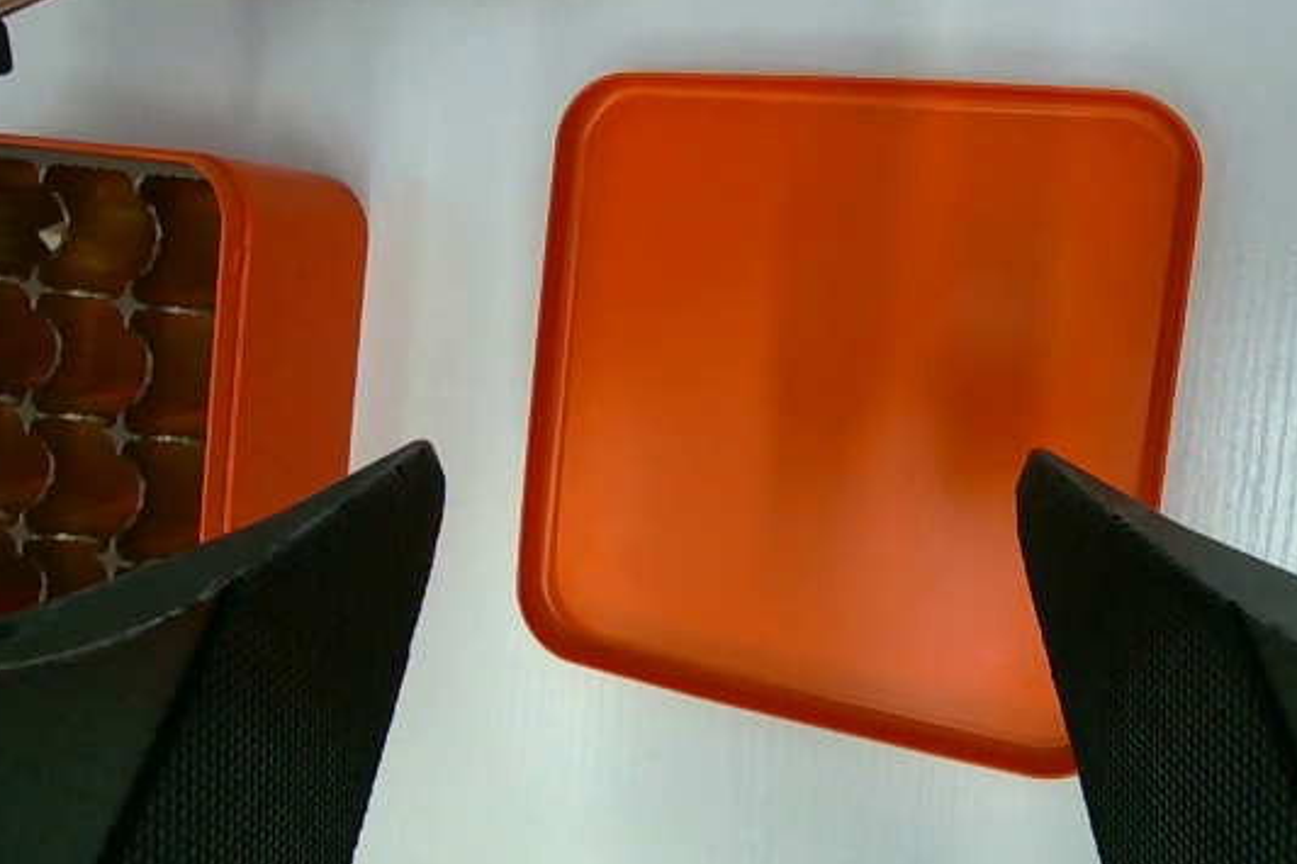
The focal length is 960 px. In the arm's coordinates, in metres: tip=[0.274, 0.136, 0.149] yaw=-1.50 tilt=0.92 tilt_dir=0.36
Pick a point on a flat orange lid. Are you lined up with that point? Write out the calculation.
Flat orange lid: at (865, 407)
Going straight down, the gripper lands at: (892, 419)
Gap right in the picture: about -0.008 m
Gap up in the picture: about 0.004 m
Picture right, in the arm's axes = (cos(yaw), sin(yaw)) = (cos(-1.50), sin(-1.50)) = (0.071, -0.997)
Picture up, in the arm's axes = (-sin(yaw), cos(yaw)) = (0.997, 0.071)
Move = gap right * picture right + gap up * picture up = -0.008 * (0.071, -0.997) + 0.004 * (0.997, 0.071) = (0.003, 0.008) m
Target = tip + move = (0.274, 0.136) + (0.003, 0.008) = (0.277, 0.144) m
Length of the move = sqrt(0.003^2 + 0.008^2) = 0.009 m
Lined up (within 0.02 m)? 0.009 < 0.02, so yes
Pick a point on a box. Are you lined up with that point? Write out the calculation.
Box: at (290, 332)
Going straight down, the gripper lands at: (892, 419)
Gap right in the picture: about -0.187 m
Gap up in the picture: about 0.024 m
Picture right, in the arm's axes = (cos(yaw), sin(yaw)) = (cos(-1.50), sin(-1.50)) = (0.071, -0.997)
Picture up, in the arm's axes = (-sin(yaw), cos(yaw)) = (0.997, 0.071)
Move = gap right * picture right + gap up * picture up = -0.187 * (0.071, -0.997) + 0.024 * (0.997, 0.071) = (0.011, 0.188) m
Target = tip + move = (0.274, 0.136) + (0.011, 0.188) = (0.285, 0.324) m
Length of the move = sqrt(0.011^2 + 0.188^2) = 0.188 m
Lined up (within 0.02 m)? 0.188 >= 0.02, so no
